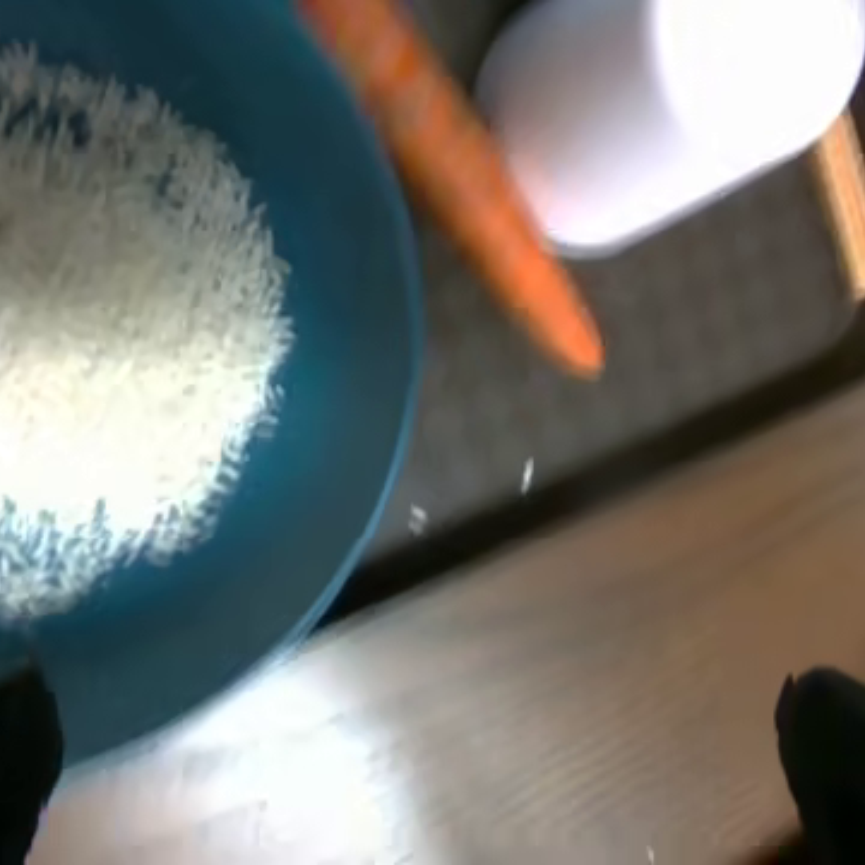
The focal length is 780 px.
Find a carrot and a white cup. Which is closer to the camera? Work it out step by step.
Carrot: at (421, 111), depth ≈ 20.3 cm
White cup: at (649, 97), depth ≈ 16.8 cm
Depths: 16.8 < 20.3
Closer: white cup
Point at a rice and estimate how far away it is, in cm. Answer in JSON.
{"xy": [10, 344], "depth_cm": 19.9}
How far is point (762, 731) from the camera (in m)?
0.288
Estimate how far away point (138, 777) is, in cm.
22.3
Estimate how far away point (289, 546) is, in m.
0.201
